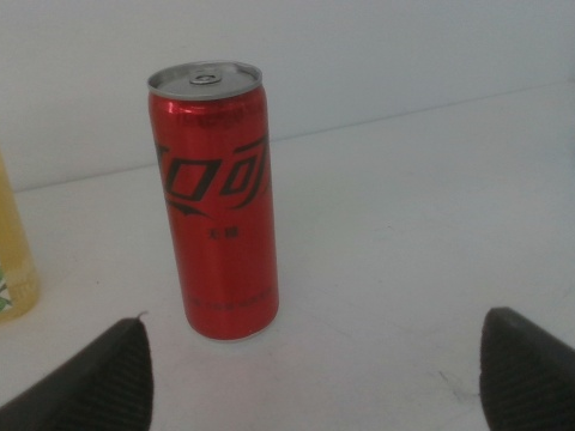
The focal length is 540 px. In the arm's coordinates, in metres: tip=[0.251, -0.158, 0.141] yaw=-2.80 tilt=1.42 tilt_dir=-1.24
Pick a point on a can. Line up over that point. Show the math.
Can: at (213, 199)
Spot straight below the gripper: below the picture
Gap right in the picture ≈ -0.042 m
Gap up in the picture ≈ 0.140 m
Picture right, in the arm's axes = (cos(yaw), sin(yaw)) = (cos(-2.80), sin(-2.80)) = (-0.942, -0.335)
Picture up, in the arm's axes = (-sin(yaw), cos(yaw)) = (0.335, -0.942)
Move = gap right × picture right + gap up × picture up = -0.042 × (-0.942, -0.335) + 0.140 × (0.335, -0.942) = (0.086, -0.118) m
New position = tip + move = (0.251, -0.158) + (0.086, -0.118) = (0.337, -0.276) m
Length of the move = √(0.086² + (-0.118)²) = 0.146 m
Already lined up (within 0.02 m)? 0.146 ≥ 0.02, so no
